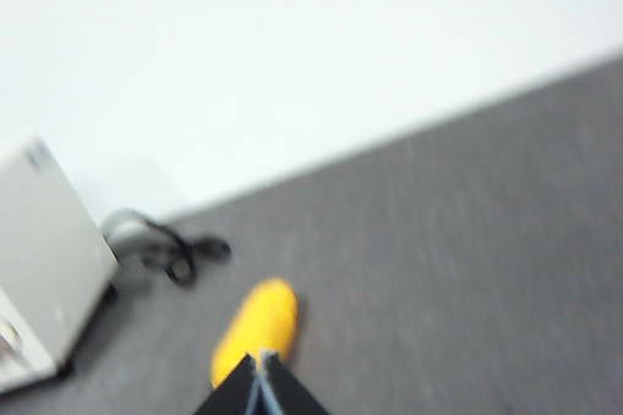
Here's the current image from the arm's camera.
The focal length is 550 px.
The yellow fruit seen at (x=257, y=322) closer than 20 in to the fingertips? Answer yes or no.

yes

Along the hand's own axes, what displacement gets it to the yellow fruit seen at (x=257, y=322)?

0.2 in to the left, 5.1 in down, 10.5 in forward

